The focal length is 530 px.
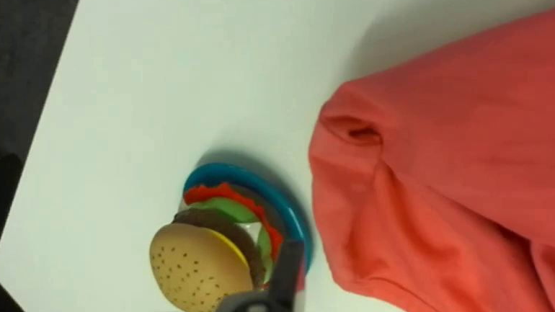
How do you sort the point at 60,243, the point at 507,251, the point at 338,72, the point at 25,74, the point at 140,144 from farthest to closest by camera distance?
1. the point at 25,74
2. the point at 60,243
3. the point at 140,144
4. the point at 338,72
5. the point at 507,251

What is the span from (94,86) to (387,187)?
0.791 ft

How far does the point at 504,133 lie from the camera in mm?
182

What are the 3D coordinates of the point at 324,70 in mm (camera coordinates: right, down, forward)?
(25, -43, 273)

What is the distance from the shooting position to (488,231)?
0.210 metres

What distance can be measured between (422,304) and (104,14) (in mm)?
263

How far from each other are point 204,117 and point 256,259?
9.6 cm

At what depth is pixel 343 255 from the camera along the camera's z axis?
10.28 inches

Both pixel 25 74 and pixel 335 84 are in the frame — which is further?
pixel 25 74

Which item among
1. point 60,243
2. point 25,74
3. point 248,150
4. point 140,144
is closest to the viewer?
point 248,150

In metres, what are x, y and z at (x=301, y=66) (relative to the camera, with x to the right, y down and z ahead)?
(0.013, -0.046, 0.280)

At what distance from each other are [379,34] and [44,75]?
6.226 feet

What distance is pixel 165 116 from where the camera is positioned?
0.361 metres

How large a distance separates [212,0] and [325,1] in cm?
7.2

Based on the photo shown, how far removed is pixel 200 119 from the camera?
34.2 cm

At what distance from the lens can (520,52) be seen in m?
0.177

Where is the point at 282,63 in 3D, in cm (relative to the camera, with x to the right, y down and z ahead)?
(0.3, -4.9, 28.7)

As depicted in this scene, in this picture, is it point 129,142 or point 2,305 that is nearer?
point 129,142

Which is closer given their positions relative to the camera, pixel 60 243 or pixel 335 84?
pixel 335 84

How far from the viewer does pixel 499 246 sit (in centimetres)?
20.8

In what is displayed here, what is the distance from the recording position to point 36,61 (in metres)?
1.934

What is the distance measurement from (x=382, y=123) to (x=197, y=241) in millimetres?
126

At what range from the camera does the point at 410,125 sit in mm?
208
